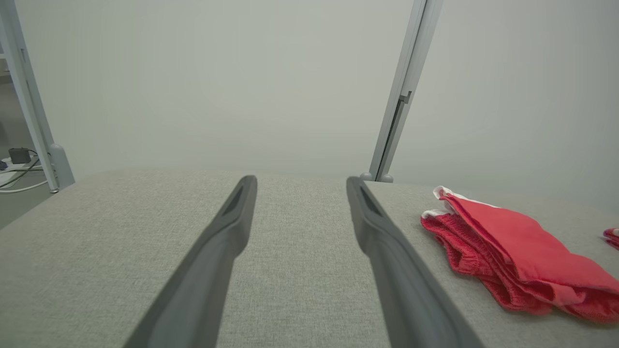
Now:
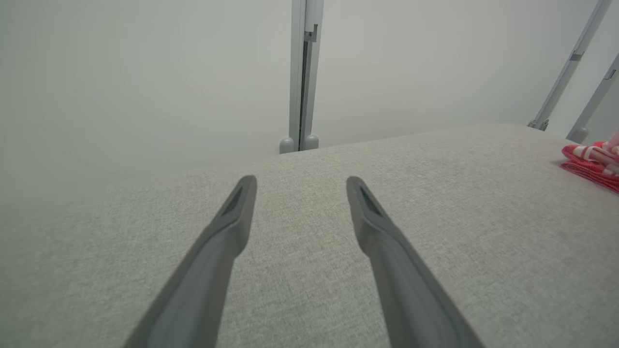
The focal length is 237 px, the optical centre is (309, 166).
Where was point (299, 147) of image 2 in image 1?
[374, 180]
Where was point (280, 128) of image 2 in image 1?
[362, 164]
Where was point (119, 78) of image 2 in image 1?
[268, 110]
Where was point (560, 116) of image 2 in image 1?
out of view
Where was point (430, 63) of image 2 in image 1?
[510, 133]
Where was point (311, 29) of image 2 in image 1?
[406, 94]
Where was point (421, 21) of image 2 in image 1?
[505, 98]
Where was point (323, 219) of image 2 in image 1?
[396, 222]
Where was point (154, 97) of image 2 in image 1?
[284, 125]
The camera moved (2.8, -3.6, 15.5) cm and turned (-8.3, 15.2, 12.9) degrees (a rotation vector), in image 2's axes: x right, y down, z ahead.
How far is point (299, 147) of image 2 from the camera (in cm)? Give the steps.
Same point in image 1: (374, 180)
Lens distortion: small
Corrected for the turn = (374, 180) rotated by (8.3, -15.2, -12.9) degrees = (308, 138)
Disparity in x = 308 - 299 = 9 px, too small to triangulate
Estimated depth: about 65.5 cm
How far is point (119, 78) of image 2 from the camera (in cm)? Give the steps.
Same point in image 1: (268, 110)
Lens distortion: too large to triangulate
Estimated depth: about 42.2 cm
